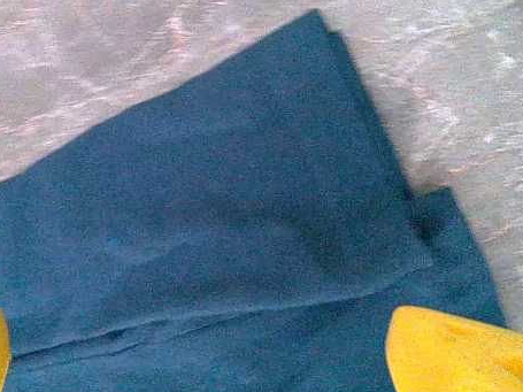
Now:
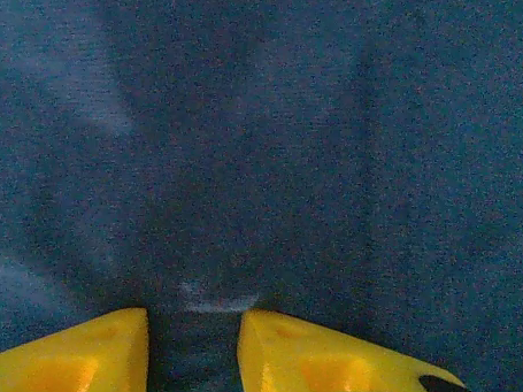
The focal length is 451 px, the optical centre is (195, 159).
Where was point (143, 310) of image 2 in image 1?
on the gripper
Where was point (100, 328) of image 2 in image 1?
on the gripper
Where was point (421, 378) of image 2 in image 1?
on the gripper
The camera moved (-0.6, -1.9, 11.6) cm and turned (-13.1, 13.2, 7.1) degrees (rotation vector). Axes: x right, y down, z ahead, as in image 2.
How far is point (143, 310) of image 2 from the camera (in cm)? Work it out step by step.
Match in image 1: it moves with the camera, so can't triangulate
Depth ≈ 8.7 cm
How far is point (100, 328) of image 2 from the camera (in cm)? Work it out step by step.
Match in image 1: it moves with the camera, so can't triangulate
Depth ≈ 8.0 cm
